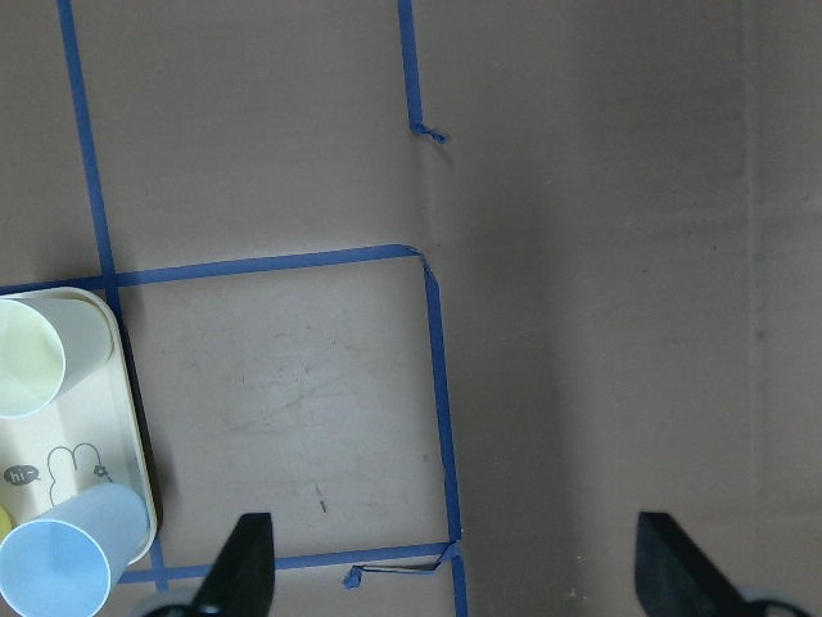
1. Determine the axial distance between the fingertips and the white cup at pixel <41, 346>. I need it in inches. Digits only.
11.6
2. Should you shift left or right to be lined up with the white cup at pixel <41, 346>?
left
